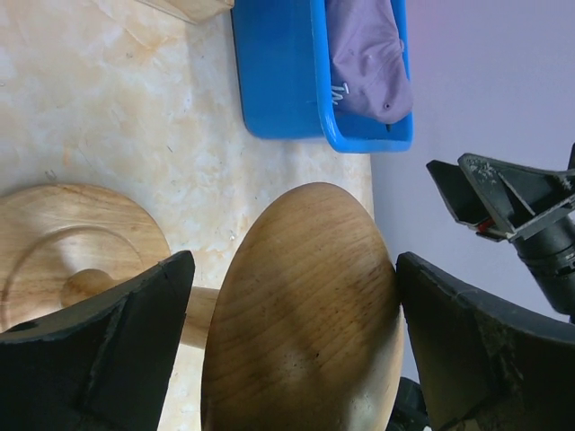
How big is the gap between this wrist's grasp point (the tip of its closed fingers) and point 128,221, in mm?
170

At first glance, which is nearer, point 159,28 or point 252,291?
point 252,291

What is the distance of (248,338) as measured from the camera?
100 millimetres

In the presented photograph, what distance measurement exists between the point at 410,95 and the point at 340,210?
31.4 cm

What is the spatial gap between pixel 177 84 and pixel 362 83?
182 millimetres

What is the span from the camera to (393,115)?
15.48 inches

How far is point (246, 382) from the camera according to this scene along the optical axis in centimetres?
9.6

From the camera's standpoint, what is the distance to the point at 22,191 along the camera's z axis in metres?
0.209

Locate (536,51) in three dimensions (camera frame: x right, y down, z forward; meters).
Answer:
(0.440, -0.296, 0.625)

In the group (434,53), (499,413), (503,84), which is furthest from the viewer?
(434,53)

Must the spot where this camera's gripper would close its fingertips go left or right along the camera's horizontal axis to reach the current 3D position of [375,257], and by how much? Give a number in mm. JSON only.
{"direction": "right", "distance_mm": 30}

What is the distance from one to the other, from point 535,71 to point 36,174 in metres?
0.766

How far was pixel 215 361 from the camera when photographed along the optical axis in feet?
0.323

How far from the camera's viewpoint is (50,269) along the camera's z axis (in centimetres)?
21.4

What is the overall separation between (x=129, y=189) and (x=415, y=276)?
24.7cm

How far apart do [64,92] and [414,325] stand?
27.3 cm

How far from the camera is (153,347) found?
109 millimetres

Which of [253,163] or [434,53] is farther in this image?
[434,53]

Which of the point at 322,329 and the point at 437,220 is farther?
the point at 437,220

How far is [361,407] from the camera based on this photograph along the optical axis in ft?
0.355

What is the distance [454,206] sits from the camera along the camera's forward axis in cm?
40.6

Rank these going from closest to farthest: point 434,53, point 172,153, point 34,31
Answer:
point 34,31
point 172,153
point 434,53

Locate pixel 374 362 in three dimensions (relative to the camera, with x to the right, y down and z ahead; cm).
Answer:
(2.7, 4.8, 11.4)

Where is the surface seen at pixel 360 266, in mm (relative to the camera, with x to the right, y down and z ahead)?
(24, 17, 122)

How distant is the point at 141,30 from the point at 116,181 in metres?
0.136

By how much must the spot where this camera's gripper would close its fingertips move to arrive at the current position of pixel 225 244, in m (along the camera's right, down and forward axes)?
(-0.073, 0.012, 0.234)

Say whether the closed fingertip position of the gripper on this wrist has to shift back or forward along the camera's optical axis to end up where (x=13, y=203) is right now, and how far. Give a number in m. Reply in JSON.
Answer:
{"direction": "forward", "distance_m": 0.055}
